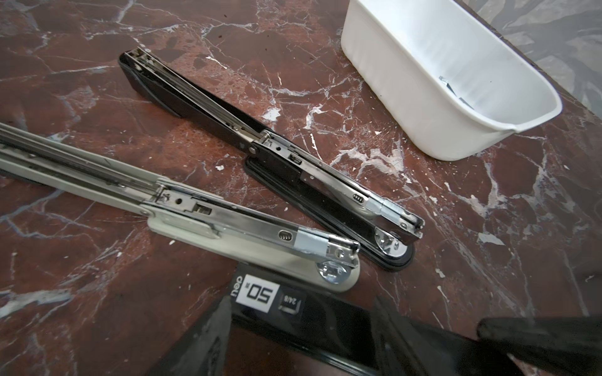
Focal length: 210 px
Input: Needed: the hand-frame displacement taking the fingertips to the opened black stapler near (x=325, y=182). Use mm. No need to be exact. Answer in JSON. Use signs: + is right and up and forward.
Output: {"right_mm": 21, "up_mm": 19, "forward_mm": 83}
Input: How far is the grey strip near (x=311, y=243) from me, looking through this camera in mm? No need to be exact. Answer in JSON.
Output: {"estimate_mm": 136}
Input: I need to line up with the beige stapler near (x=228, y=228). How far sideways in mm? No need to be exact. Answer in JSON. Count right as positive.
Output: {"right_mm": -44}
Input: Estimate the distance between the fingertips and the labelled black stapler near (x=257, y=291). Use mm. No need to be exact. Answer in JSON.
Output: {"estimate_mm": 27}
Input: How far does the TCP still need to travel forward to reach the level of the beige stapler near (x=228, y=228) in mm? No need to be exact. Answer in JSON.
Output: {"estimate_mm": 48}
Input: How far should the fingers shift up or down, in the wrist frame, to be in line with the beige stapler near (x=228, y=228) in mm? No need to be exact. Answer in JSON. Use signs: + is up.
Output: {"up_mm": 6}
